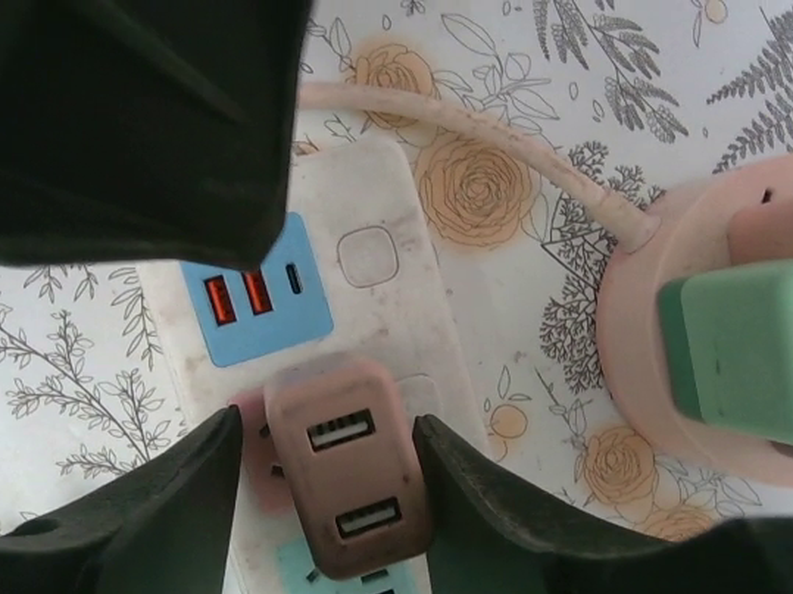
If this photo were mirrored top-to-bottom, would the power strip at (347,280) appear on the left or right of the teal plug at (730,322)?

left

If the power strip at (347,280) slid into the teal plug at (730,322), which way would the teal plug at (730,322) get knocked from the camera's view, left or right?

right

